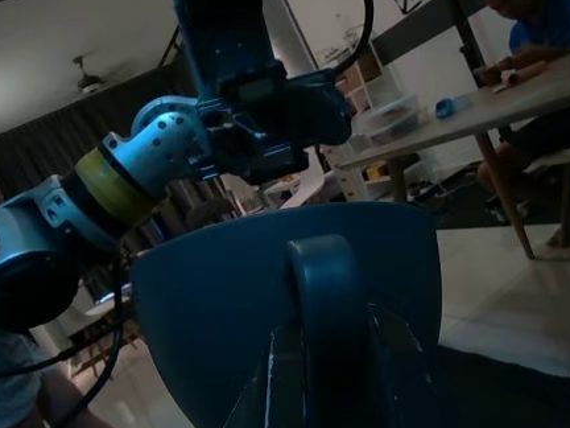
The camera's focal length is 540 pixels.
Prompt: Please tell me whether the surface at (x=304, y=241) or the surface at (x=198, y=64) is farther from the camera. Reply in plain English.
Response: The surface at (x=198, y=64), I'd say.

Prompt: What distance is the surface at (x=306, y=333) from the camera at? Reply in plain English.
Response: About 0.09m from the camera.

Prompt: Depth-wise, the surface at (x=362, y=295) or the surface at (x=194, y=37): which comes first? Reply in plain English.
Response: The surface at (x=362, y=295) is in front.

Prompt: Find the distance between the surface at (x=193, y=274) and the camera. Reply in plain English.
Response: 0.12m or so.

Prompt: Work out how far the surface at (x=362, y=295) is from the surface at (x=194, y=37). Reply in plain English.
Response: roughly 0.24m

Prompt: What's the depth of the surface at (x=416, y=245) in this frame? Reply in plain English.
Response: Estimated at 0.13m.

